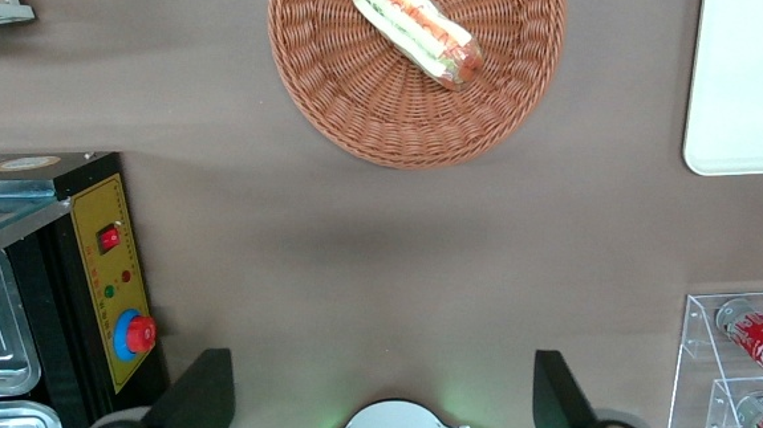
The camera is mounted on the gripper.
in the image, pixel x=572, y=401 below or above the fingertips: below
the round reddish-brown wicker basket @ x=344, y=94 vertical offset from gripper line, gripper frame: up by 0.093 m
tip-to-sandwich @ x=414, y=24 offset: right by 0.004 m, up by 0.153 m and forward by 0.331 m
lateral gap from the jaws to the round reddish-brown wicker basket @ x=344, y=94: left by 0.075 m
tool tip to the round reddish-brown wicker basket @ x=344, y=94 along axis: 0.427 m
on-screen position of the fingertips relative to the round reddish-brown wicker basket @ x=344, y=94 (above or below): below
